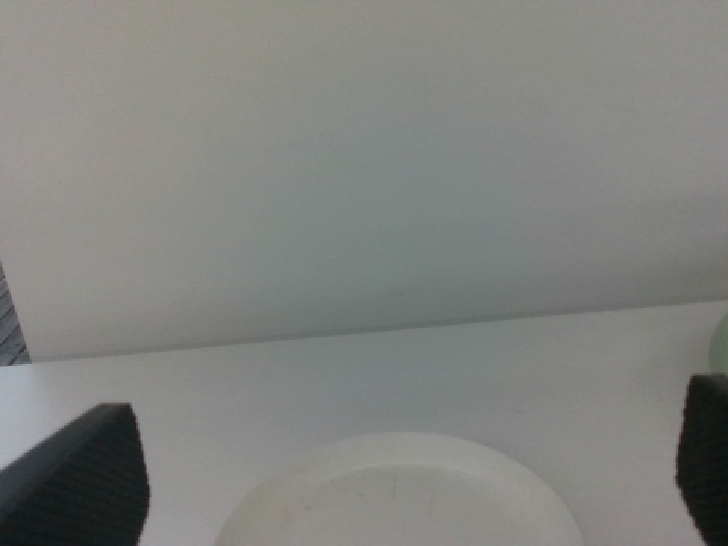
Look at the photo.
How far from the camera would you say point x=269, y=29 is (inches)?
approximately 21.7 inches
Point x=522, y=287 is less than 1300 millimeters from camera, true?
yes
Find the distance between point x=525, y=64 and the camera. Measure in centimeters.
approximately 57.1 centimeters
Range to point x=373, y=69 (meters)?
approximately 0.567 meters
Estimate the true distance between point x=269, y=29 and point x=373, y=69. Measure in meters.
approximately 0.089 meters
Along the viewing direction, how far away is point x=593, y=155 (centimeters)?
approximately 60.7 centimeters
